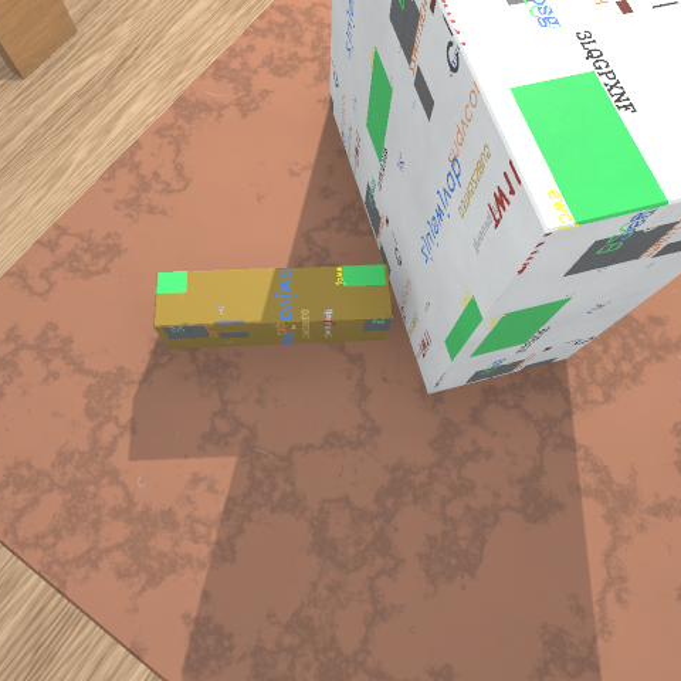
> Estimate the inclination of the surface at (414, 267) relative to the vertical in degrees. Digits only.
0
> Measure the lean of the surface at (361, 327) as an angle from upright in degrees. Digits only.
0
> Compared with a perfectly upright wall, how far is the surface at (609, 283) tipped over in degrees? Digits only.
0
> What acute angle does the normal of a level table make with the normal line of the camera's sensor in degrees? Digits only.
21
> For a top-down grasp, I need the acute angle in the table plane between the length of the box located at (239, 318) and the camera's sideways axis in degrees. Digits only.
3
